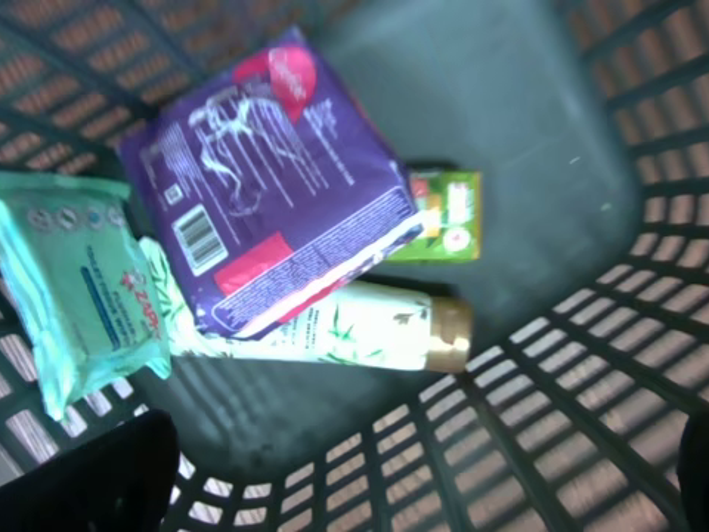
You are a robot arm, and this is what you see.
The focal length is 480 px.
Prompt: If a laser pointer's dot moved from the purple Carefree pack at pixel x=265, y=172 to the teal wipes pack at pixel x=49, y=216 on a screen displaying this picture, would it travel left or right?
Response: left

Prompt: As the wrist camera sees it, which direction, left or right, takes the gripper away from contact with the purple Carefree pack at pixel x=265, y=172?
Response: right

